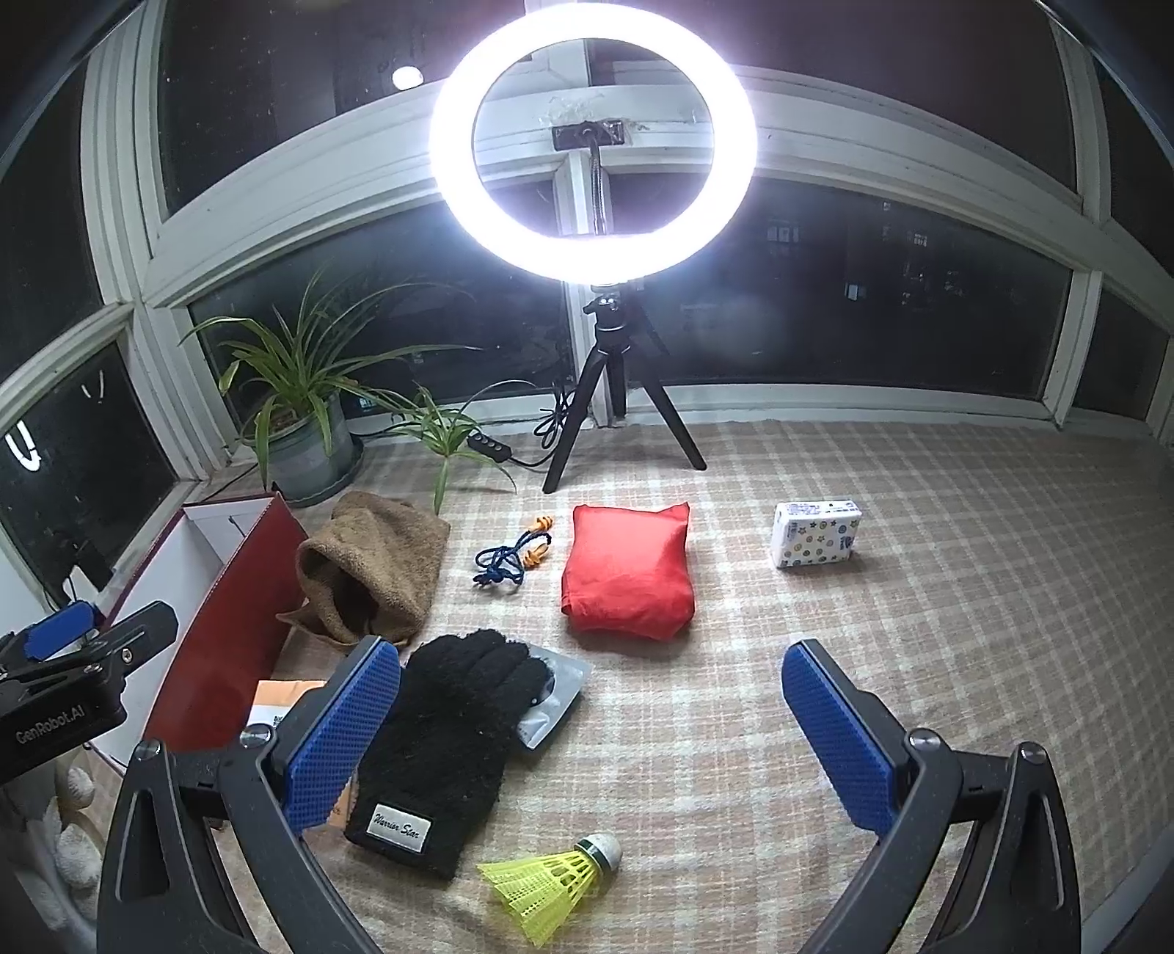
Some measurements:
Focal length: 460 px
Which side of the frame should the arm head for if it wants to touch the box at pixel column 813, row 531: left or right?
right
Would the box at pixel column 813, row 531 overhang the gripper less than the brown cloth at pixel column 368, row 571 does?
yes
